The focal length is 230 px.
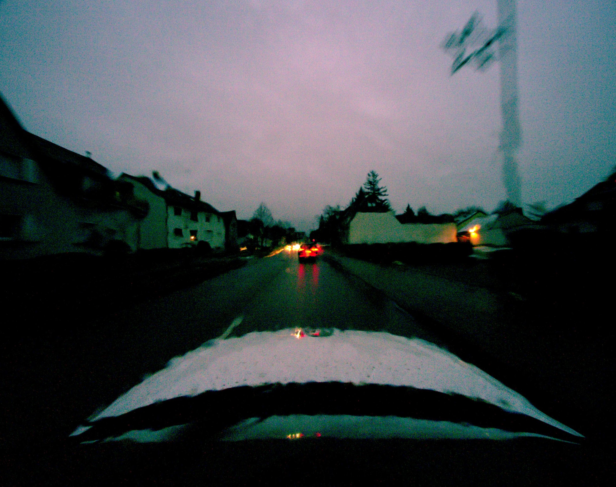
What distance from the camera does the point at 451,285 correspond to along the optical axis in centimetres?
714

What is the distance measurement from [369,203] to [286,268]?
106 feet

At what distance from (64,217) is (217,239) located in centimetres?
2812

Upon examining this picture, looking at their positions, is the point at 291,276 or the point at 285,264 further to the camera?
the point at 285,264

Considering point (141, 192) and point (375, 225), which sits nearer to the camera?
point (141, 192)

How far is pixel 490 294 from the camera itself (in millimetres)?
5740

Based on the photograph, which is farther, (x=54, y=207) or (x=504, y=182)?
(x=54, y=207)

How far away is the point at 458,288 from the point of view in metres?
6.58

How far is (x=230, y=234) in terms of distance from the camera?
48.8 meters

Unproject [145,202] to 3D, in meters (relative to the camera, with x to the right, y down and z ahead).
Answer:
(-20.51, -4.85, 28.30)

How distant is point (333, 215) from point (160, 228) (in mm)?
34889

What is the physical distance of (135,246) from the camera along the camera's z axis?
1919 cm

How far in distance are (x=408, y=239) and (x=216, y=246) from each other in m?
34.4

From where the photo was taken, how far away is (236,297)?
6728 mm

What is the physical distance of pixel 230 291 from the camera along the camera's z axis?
7.65m

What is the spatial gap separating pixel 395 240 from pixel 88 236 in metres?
40.0

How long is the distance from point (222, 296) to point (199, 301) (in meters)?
0.63

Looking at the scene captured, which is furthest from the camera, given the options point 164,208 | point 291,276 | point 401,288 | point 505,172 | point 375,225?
point 375,225

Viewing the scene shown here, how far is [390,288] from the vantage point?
7510 millimetres

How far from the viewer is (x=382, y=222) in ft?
138

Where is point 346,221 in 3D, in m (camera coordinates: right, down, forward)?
(6.90, -4.13, 45.89)

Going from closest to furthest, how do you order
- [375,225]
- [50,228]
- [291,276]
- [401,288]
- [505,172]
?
[505,172]
[401,288]
[291,276]
[50,228]
[375,225]

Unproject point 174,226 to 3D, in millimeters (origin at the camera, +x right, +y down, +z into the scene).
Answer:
(-17907, -2015, 30018)
